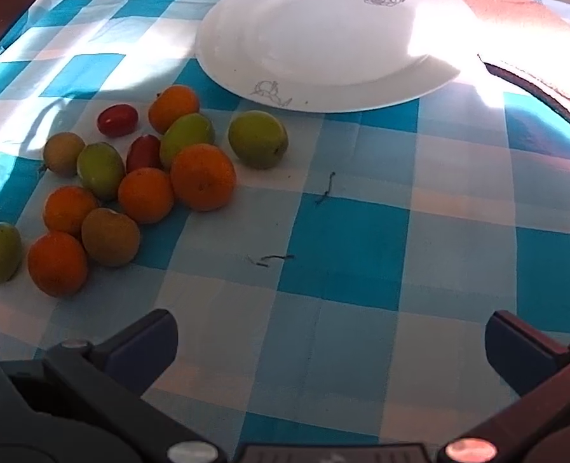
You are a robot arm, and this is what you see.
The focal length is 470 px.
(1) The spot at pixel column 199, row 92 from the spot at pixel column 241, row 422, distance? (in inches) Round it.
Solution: 8 in
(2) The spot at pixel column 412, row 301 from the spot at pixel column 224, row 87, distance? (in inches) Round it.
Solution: 7 in
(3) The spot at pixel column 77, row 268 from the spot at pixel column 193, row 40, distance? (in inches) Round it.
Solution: 9 in
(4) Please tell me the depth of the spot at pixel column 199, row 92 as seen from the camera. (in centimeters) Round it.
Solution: 31 cm
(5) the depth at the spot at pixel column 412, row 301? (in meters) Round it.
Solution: 0.21 m
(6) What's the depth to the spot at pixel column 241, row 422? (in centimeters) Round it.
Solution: 19 cm
